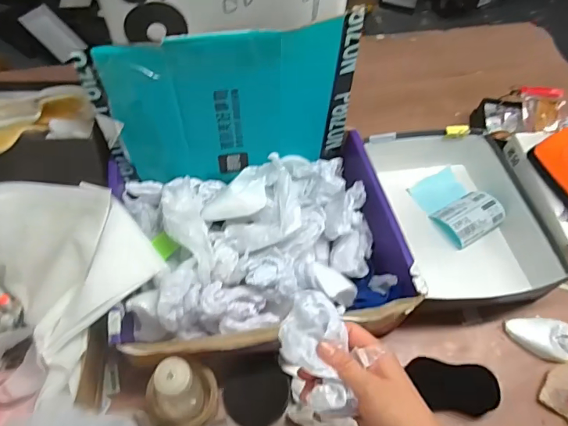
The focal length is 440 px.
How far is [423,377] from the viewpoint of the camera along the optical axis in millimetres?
659

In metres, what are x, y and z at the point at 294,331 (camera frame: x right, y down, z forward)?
(0.007, 0.103, 0.385)

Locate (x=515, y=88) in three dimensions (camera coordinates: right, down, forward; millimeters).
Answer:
(468, -255, 950)

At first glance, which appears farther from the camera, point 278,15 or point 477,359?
point 477,359

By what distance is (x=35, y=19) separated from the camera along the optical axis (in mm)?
1872

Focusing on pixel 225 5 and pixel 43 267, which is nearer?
pixel 225 5

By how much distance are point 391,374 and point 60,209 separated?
0.48 metres

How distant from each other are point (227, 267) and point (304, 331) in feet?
0.77

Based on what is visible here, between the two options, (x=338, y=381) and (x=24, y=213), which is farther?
(x=24, y=213)

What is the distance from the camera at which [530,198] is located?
29.67 inches

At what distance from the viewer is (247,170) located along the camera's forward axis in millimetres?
694

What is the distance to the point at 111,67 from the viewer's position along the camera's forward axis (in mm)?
522

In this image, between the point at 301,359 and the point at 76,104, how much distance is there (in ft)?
1.66

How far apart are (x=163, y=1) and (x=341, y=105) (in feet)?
0.99

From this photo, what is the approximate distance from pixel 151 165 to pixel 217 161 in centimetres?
10.6

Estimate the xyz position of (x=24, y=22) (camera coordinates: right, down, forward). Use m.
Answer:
(-1.168, -0.855, 1.865)

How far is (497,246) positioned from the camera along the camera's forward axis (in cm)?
82.9

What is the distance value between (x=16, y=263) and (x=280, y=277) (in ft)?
1.25

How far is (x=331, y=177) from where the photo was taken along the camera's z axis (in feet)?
2.32

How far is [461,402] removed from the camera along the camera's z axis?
0.65 metres

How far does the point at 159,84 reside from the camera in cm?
55.7

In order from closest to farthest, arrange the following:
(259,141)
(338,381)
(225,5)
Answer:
(338,381) → (225,5) → (259,141)

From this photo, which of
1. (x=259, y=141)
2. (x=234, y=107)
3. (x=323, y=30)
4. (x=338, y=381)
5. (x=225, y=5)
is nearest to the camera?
(x=338, y=381)
